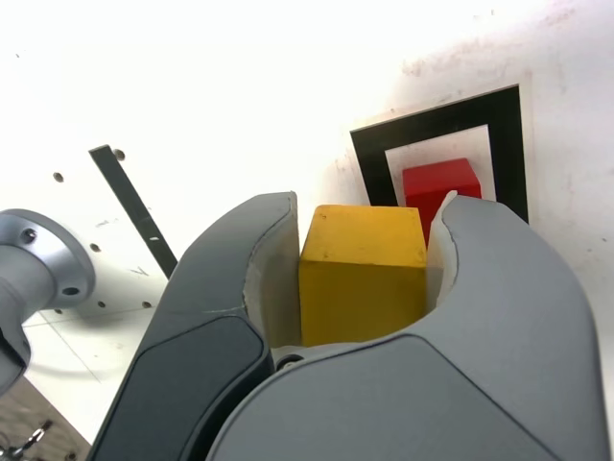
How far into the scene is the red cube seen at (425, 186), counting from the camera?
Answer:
8.4 inches.
